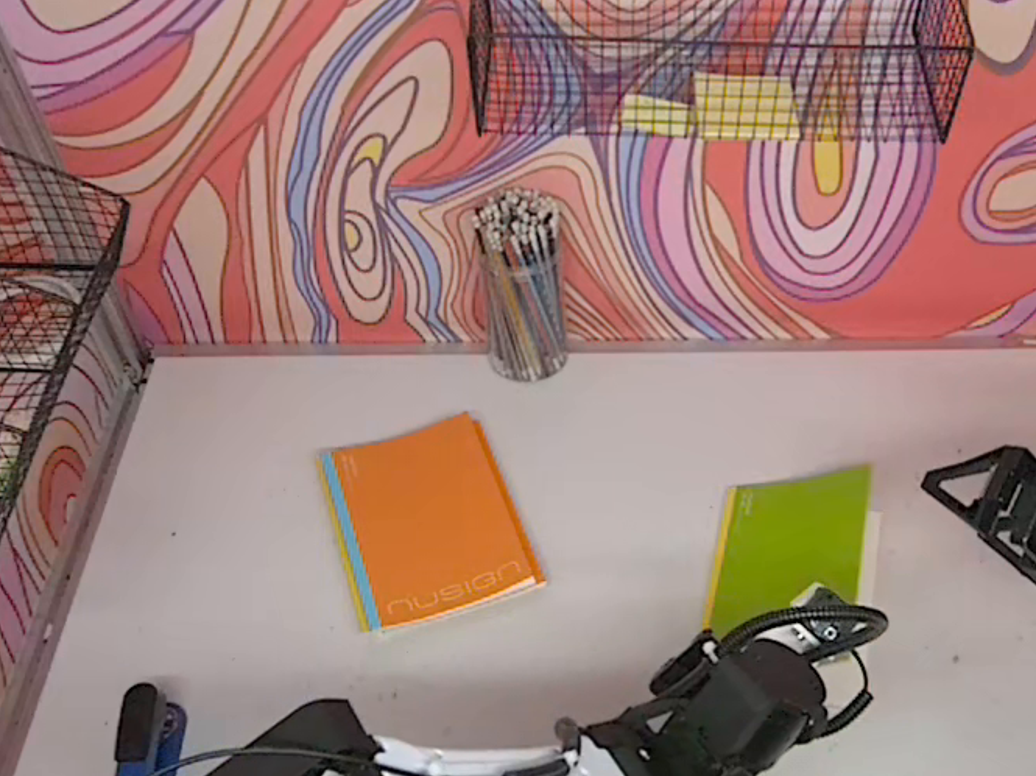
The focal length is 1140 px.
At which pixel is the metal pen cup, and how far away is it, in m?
(525, 264), 1.090 m
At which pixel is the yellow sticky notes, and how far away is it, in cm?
(750, 111), 84.1 cm
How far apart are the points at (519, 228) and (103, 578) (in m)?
0.510
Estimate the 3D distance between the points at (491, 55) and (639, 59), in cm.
15.4
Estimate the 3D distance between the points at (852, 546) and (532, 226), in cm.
41.9
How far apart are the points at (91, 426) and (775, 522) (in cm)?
71.5
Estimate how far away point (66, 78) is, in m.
1.004
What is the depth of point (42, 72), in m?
0.998
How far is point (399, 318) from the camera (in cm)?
123.0
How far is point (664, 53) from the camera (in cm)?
101.4
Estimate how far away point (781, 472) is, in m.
1.095
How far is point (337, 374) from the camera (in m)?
1.249
